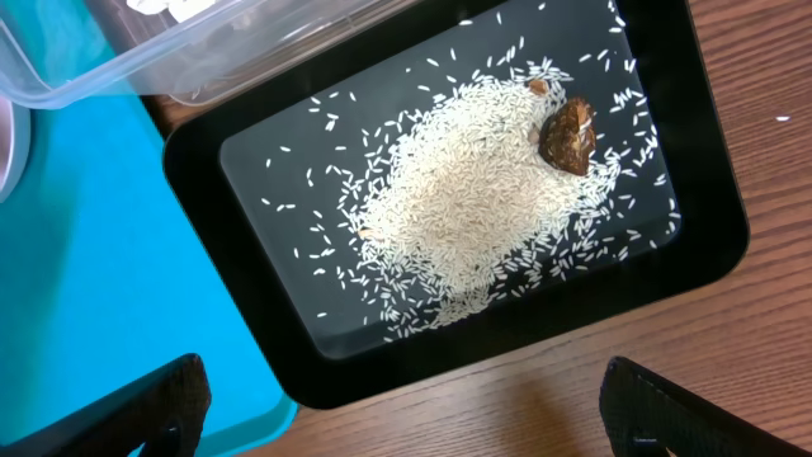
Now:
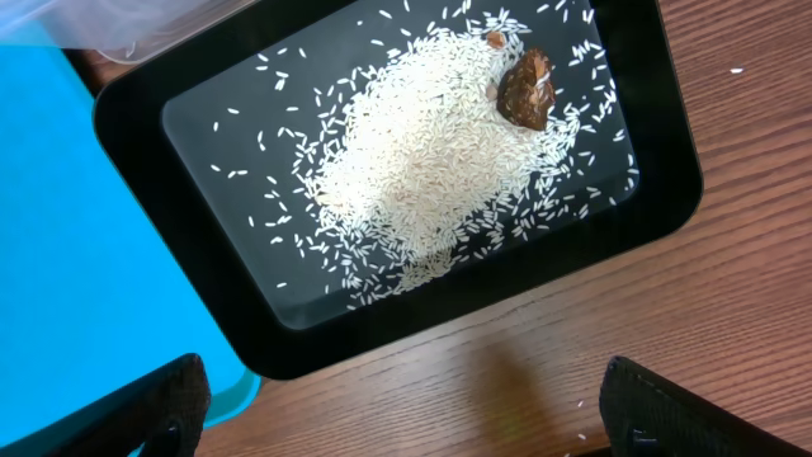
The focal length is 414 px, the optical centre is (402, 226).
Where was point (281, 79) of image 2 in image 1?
[331, 120]
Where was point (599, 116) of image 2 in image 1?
[640, 160]
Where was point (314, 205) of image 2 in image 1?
[356, 239]
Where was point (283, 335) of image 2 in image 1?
[321, 364]
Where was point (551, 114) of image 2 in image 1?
[592, 158]
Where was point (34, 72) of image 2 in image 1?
[110, 112]
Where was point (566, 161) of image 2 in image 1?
[606, 204]
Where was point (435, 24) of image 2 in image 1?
[480, 72]
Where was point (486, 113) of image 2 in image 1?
[527, 156]
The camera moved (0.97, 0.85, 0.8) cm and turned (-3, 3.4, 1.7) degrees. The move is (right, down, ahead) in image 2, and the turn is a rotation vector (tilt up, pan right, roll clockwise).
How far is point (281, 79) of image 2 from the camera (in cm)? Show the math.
In image 1: (331, 120)
Lens distortion: small
Corrected for the turn = (331, 120) rotated by (3, -3.4, -1.7) degrees = (301, 98)
Parallax in x = 301 - 281 = 20 px
Pixels from centre = 301 - 402 = -101 px
Depth = (focal length · move right - pixels from centre · move ahead) / parallax = (414 · 0.97 - (-101) · 0.8) / 20 = (401.58 - (-80.8)) / 20 = 482.38 / 20 = 24.1 cm
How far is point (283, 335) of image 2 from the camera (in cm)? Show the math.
In image 1: (321, 364)
Lens distortion: small
Corrected for the turn = (321, 364) rotated by (3, -3.4, -1.7) degrees = (301, 345)
Parallax in x = 301 - 283 = 18 px
Pixels from centre = 301 - 402 = -101 px
Depth = (focal length · move right - pixels from centre · move ahead) / parallax = (414 · 0.97 - (-101) · 0.8) / 18 = (401.58 - (-80.8)) / 18 = 482.38 / 18 = 26.8 cm
